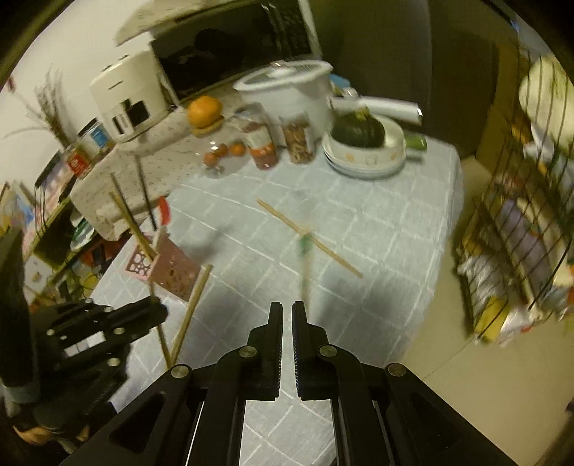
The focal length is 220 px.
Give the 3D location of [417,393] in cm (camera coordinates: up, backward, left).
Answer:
(-4.1, -4.7, -3.8)

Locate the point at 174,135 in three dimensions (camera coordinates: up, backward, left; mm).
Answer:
(383, -582, 372)

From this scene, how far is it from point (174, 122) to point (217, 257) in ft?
1.712

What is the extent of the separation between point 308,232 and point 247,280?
0.123 meters

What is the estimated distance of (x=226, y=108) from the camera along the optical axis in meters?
0.589

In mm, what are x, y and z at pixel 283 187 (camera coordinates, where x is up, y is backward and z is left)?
(128, -424, 10)

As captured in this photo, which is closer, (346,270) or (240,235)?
(346,270)

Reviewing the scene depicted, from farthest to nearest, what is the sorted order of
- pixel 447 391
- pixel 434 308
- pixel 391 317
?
pixel 434 308
pixel 447 391
pixel 391 317

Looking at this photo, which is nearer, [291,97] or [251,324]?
[251,324]

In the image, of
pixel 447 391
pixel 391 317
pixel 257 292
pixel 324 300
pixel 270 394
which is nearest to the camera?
pixel 270 394

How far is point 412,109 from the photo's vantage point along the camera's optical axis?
329 mm

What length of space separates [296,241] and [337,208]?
0.308 ft

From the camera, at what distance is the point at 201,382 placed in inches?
2.40

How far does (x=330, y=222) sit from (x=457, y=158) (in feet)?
1.219

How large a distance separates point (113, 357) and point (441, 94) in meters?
0.810

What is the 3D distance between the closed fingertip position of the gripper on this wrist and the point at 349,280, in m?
0.189

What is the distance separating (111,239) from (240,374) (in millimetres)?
973

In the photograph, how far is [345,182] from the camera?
15.60 inches

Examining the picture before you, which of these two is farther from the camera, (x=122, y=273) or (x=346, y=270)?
(x=122, y=273)

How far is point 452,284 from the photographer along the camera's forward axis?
0.485 meters

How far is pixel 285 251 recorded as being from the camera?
348 millimetres

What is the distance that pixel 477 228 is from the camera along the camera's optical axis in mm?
389

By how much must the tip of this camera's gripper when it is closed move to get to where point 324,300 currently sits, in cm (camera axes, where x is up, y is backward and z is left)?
(-2.9, -16.4, -4.7)

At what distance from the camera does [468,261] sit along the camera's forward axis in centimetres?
40.9

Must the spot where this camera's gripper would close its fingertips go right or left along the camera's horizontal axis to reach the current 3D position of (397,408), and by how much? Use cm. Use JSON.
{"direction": "right", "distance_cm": 2.9}

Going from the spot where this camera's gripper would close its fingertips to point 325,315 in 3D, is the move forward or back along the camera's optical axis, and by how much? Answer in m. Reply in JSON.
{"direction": "forward", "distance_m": 0.152}

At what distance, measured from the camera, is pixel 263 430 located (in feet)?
0.699
